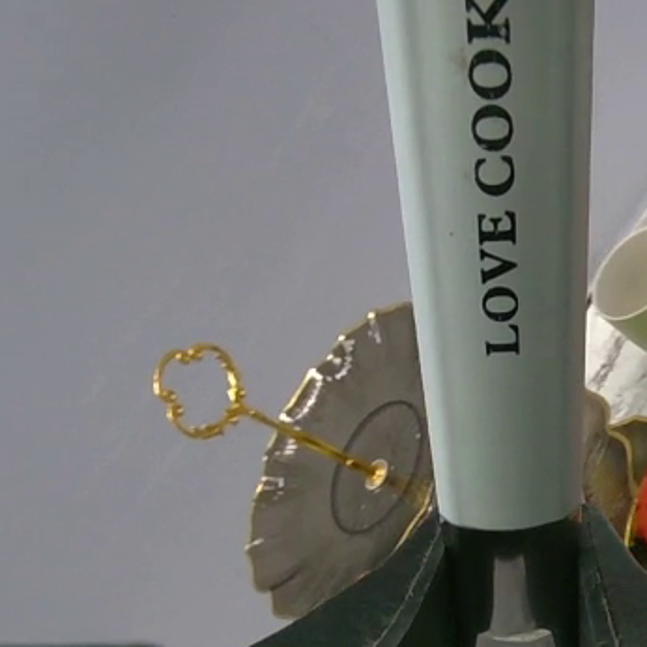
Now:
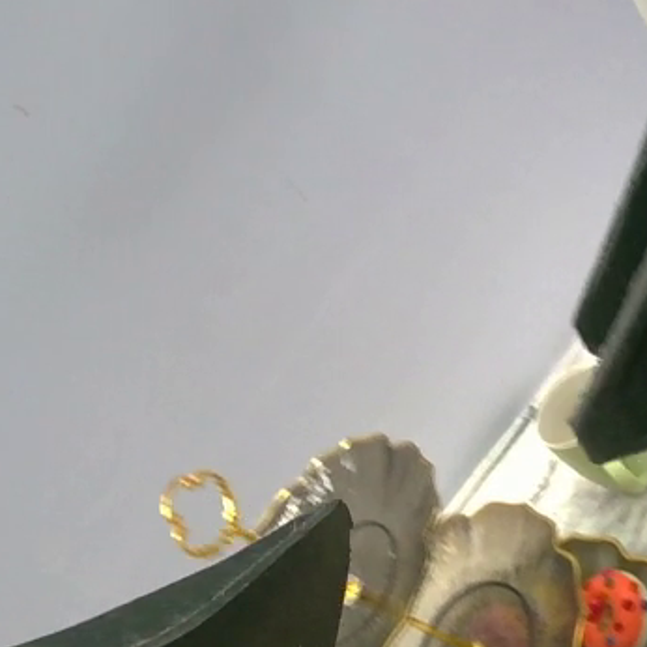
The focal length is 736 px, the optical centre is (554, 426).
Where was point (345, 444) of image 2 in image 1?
[372, 315]
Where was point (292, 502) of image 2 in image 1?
[320, 381]
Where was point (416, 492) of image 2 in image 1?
hidden
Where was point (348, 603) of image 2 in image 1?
[373, 488]
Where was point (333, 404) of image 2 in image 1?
[381, 280]
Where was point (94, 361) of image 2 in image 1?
[125, 237]
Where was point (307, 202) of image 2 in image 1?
[336, 49]
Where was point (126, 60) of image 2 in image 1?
out of view
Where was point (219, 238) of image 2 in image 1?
[243, 94]
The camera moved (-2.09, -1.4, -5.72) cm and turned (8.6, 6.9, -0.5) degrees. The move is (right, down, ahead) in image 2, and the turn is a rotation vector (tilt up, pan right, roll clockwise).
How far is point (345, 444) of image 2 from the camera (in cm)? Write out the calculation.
In image 1: (372, 315)
Lens distortion: small
With the camera's turn undone = (372, 315) rotated by (-8.6, -6.9, 0.5) degrees = (278, 422)
Parallax in x = 278 − 345 = -67 px
Pixels from centre = 278 − 554 = -276 px
Depth = (focal length × move right − pixels from centre × move ahead) ÷ parallax = (736 × (-2.09) − (-276) × (-5.72)) ÷ (-67) = (-1538.24 − 1578.72) ÷ (-67) = -3116.96 ÷ (-67) = 46.5 cm
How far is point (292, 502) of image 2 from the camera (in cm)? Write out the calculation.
In image 1: (320, 381)
Lens distortion: small
With the camera's turn undone = (320, 381) rotated by (-8.6, -6.9, 0.5) degrees = (217, 490)
Parallax in x = 217 − 292 = -75 px
Pixels from centre = 217 − 554 = -337 px
Depth = (focal length × move right − pixels from centre × move ahead) ÷ parallax = (736 × (-2.09) − (-337) × (-5.72)) ÷ (-75) = (-1538.24 − 1927.64) ÷ (-75) = -3465.88 ÷ (-75) = 46.2 cm
